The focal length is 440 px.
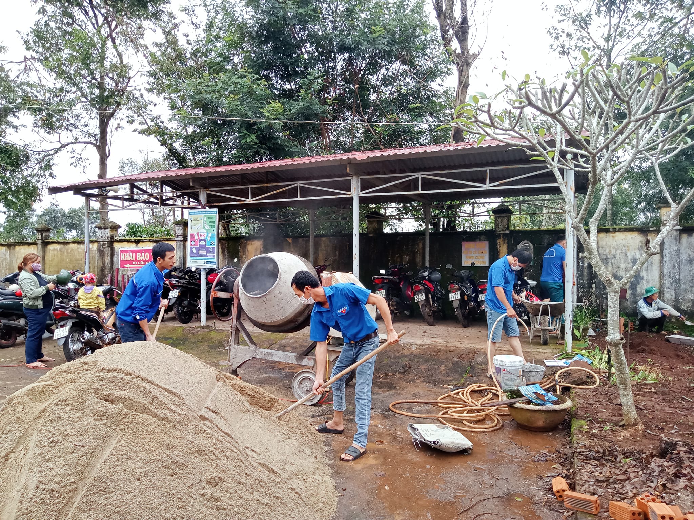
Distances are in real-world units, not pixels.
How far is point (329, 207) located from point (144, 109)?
8106mm

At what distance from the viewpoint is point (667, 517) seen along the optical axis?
2.04 metres

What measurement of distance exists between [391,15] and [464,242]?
25.4 feet

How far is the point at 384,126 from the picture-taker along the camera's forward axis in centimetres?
1244

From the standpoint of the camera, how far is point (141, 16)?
14367mm

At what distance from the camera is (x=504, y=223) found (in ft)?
28.5

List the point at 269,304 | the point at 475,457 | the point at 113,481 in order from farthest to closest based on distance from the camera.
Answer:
the point at 269,304, the point at 475,457, the point at 113,481

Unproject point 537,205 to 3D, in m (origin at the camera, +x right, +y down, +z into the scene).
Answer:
(3.56, -1.02, 8.16)

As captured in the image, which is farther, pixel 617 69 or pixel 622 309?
pixel 622 309

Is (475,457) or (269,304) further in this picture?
(269,304)

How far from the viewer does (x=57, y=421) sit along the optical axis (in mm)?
2512

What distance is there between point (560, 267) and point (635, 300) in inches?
81.1

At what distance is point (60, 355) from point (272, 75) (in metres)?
9.66

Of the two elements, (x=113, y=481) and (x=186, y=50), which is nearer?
(x=113, y=481)

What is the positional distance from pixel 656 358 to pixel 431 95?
9.64m

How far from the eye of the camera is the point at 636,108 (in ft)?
10.6

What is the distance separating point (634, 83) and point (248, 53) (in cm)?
1193

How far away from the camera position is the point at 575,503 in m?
2.44

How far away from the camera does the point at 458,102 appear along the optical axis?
12.3 m

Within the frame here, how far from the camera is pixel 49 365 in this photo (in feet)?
20.7

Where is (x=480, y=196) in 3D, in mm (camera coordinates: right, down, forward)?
(2817, -1353, 9250)

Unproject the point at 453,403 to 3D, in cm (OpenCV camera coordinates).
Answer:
(107, 145, 439)

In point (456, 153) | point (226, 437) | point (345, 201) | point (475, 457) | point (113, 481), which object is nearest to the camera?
point (113, 481)
